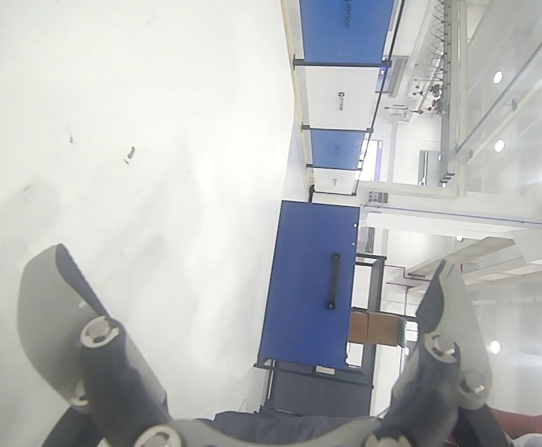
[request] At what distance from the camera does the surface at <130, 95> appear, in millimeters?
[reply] Around 179 mm.
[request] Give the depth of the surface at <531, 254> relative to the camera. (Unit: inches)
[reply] Roughly 196.8 in from the viewpoint.
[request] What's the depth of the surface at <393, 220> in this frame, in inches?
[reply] Roughly 241.9 in.
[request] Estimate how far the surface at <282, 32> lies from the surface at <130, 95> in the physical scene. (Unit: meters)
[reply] 0.456 m or so.
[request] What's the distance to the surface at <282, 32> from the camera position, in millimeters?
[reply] The camera is 546 mm from the surface at <282, 32>.
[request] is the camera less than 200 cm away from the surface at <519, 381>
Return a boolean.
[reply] false
